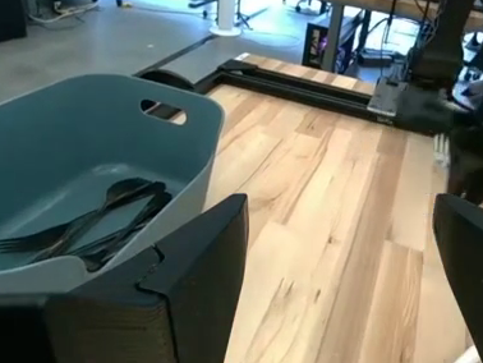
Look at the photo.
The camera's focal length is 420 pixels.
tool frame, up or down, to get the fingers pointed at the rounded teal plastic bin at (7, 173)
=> Move down.
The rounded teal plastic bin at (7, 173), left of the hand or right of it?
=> Looks like left.
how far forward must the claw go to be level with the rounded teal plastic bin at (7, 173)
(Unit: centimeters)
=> 25.4 cm or so.
